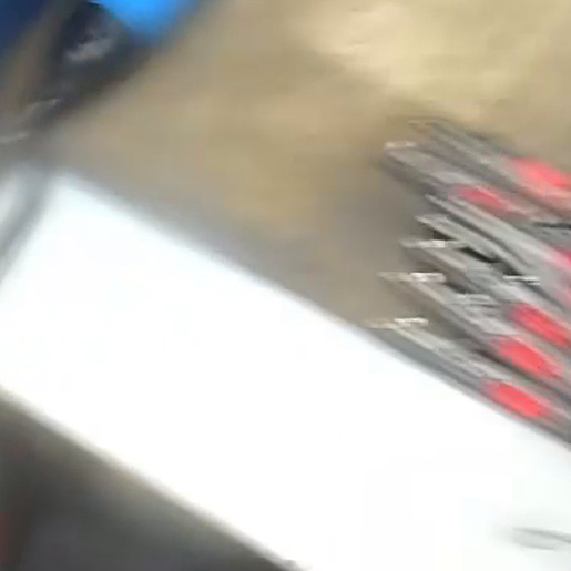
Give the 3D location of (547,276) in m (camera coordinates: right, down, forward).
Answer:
(0.107, -0.004, 0.365)

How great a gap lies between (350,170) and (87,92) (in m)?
0.13

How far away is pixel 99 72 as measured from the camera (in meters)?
0.39

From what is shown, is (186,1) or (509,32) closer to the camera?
(186,1)

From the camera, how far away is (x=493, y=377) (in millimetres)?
361

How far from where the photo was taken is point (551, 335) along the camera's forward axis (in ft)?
1.18

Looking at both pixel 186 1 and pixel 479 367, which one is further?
pixel 186 1

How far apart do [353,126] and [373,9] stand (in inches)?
2.99

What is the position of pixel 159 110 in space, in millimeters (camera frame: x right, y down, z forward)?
(-59, -82, 395)

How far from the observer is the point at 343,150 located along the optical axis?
405 millimetres

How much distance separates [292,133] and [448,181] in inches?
2.95

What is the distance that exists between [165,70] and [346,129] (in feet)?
0.30

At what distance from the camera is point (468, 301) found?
366 millimetres

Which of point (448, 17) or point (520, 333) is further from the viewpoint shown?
point (448, 17)

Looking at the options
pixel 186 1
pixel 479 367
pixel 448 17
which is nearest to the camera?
pixel 479 367

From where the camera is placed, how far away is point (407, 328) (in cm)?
37.1

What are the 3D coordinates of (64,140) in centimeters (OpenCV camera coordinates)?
(-9.8, -6.5, 37.5)

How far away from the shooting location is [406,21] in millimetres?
444

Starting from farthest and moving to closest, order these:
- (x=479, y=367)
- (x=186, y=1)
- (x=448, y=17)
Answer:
(x=448, y=17) → (x=186, y=1) → (x=479, y=367)

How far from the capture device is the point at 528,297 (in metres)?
0.36

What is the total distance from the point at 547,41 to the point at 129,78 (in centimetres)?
21.6

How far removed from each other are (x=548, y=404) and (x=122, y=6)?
253 mm

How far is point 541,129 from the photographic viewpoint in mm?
430
